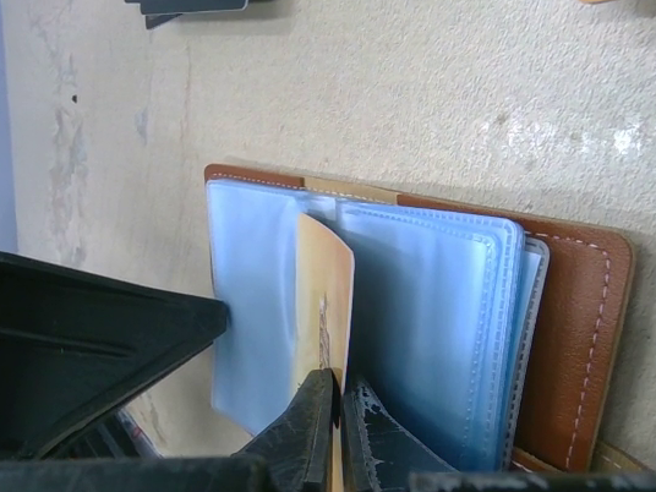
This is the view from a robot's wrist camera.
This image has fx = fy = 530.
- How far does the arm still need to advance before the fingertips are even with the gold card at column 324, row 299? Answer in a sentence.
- Projected onto the approach axis, the distance from the fingertips to the gold card at column 324, row 299 comes to 19 millimeters.
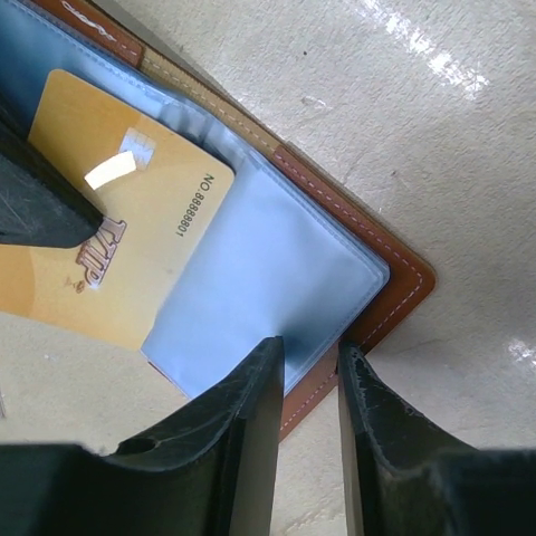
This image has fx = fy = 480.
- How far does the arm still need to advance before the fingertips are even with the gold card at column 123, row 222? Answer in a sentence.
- Projected onto the approach axis, the distance from the fingertips to the gold card at column 123, row 222 comes to 28 millimeters.
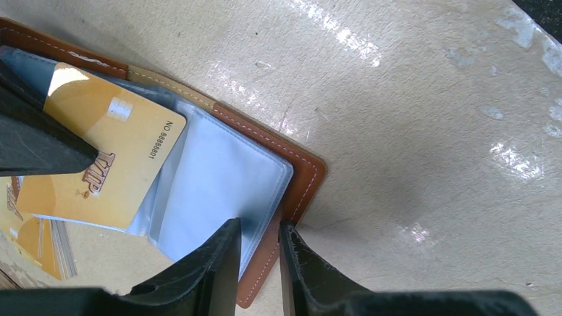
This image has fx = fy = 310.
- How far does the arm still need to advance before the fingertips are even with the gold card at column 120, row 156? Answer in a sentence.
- Projected onto the approach axis, the distance from the fingertips to the gold card at column 120, row 156 comes to 26 millimeters.
